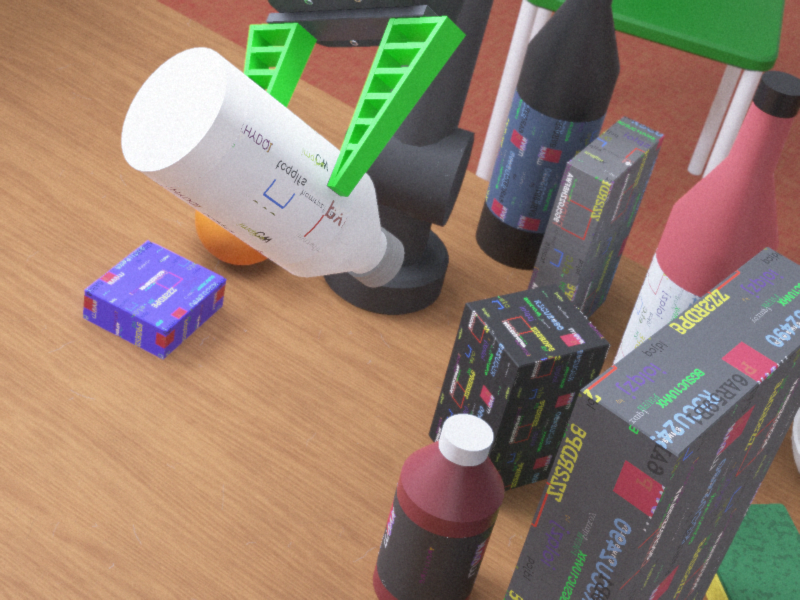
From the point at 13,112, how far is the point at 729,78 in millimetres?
1785

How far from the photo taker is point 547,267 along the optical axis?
1086mm

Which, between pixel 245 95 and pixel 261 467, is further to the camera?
pixel 261 467

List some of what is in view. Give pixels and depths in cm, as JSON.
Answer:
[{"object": "box", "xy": [520, 376], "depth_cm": 91.6}]

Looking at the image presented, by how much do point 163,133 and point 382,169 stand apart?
43.2cm

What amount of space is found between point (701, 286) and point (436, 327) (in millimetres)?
243

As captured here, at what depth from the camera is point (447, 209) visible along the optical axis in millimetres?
1076

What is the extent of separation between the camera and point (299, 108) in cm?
134.0

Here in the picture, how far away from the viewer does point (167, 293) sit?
105.1cm

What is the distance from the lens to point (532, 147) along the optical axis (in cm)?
113.6

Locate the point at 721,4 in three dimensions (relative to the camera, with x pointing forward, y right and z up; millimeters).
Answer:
(2403, 546, 502)

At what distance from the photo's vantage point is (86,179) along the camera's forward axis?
1189 mm

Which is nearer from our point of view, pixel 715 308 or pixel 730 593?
pixel 715 308

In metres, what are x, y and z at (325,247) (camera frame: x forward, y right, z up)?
(0.686, -0.036, 0.025)

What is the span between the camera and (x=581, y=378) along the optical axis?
95.3 cm

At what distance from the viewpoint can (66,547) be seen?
88.7 cm

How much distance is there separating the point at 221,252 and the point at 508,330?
28.0 centimetres

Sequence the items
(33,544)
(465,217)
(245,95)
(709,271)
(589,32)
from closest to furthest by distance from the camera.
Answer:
(245,95) → (33,544) → (709,271) → (589,32) → (465,217)
